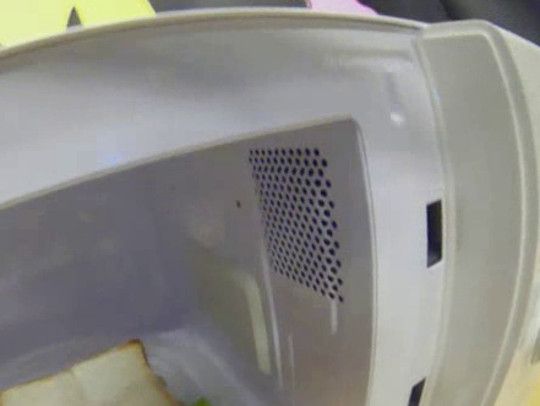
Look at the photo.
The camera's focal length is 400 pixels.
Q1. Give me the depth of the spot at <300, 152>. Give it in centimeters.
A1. about 13.4 cm

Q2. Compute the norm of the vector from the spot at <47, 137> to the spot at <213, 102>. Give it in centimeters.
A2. about 3.5 cm

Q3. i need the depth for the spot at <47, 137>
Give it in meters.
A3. about 0.065 m

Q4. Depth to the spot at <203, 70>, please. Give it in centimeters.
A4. about 7.9 cm

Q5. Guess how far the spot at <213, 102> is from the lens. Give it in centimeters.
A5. about 8.2 cm

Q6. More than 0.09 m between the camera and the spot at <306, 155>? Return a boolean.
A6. true

